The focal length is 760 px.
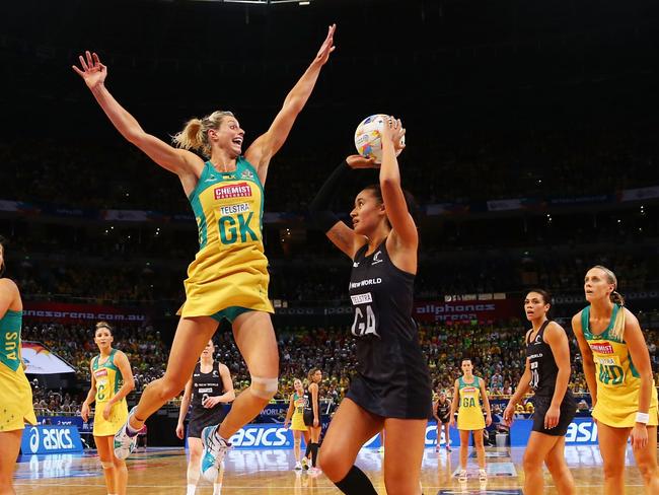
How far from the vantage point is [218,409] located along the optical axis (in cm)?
1013

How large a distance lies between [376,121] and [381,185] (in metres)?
0.85

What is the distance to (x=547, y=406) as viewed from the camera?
7.40m

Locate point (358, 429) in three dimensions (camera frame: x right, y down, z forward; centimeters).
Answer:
(17, 109, 459)

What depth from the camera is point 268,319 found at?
5406 millimetres

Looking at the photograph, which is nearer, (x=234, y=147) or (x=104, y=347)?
(x=234, y=147)

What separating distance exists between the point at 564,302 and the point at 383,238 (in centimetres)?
3629

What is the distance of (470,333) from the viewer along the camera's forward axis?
37.8 metres

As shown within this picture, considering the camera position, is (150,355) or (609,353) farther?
(150,355)

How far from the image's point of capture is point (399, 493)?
4.39 m

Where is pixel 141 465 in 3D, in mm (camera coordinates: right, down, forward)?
(-4752, 5495, 19328)

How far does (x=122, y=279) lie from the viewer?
42.3 m

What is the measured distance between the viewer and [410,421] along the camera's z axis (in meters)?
4.45

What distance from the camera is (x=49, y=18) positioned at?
3484 cm

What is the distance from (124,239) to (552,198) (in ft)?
78.3

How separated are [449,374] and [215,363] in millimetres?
20913

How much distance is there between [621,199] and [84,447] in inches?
1111

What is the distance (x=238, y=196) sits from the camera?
554 centimetres

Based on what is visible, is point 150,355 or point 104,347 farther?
point 150,355

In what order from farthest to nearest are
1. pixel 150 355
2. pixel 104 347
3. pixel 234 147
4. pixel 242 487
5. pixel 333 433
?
pixel 150 355, pixel 242 487, pixel 104 347, pixel 234 147, pixel 333 433

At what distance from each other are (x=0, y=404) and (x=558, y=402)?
15.5ft

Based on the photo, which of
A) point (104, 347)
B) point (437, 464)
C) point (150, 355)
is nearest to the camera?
point (104, 347)

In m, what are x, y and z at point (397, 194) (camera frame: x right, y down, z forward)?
(0.40, -0.31, 4.49)
